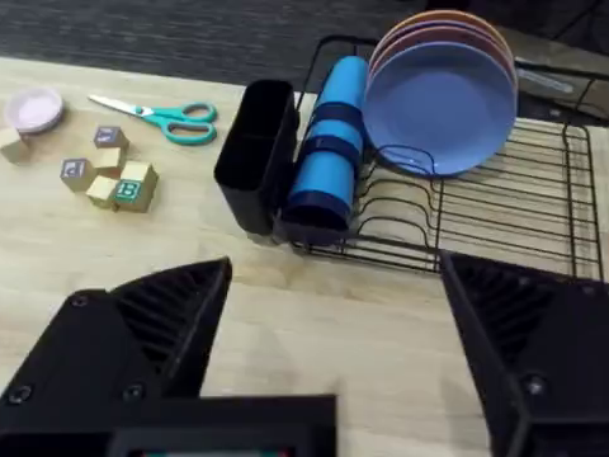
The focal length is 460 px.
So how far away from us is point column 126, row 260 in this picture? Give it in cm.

It's 57.1 centimeters away.

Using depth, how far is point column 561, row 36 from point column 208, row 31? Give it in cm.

Close to 157.8 centimeters.

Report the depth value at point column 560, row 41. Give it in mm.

1965 millimeters, roughly.

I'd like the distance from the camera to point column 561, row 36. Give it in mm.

Its depth is about 1986 millimeters.

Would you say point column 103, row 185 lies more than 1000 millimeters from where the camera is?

No

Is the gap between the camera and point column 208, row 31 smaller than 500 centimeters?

Yes

